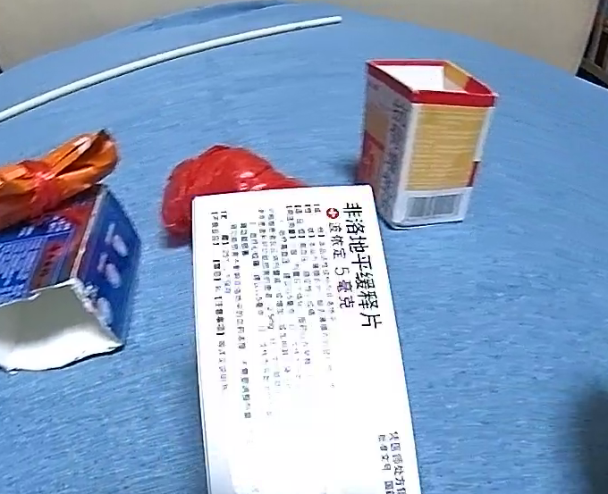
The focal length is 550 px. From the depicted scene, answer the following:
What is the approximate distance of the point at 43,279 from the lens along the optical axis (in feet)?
0.64

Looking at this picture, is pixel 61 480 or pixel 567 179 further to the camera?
pixel 567 179

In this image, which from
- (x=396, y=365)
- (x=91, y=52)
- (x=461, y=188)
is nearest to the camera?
(x=396, y=365)

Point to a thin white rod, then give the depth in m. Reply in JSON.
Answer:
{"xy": [206, 45], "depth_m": 0.532}

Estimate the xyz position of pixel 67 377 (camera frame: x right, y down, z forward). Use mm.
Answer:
(-99, 50, 210)

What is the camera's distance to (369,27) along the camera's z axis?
2.003 ft

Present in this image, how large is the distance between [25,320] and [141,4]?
55.2 centimetres

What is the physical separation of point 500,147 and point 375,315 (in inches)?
11.90

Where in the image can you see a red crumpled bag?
(218, 182)

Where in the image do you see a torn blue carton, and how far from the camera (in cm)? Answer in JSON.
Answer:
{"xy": [52, 275], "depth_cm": 19.7}

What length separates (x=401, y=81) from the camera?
249 mm

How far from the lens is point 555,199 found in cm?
32.8

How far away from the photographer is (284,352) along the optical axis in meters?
0.11

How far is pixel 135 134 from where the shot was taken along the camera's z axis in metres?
0.38

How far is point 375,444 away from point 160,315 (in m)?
0.15

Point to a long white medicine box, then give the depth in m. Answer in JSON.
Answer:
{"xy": [298, 382], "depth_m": 0.111}

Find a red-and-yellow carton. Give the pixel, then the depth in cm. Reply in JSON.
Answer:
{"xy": [423, 146], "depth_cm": 25.9}

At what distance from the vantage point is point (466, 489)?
172 millimetres

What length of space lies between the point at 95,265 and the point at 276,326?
0.13 m

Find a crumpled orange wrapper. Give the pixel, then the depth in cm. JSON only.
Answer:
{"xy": [43, 181], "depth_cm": 22.2}

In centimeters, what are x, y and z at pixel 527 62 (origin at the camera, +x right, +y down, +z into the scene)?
(24.3, -21.9, 56.1)

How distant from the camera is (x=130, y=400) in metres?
0.20

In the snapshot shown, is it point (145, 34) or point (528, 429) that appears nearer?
point (528, 429)
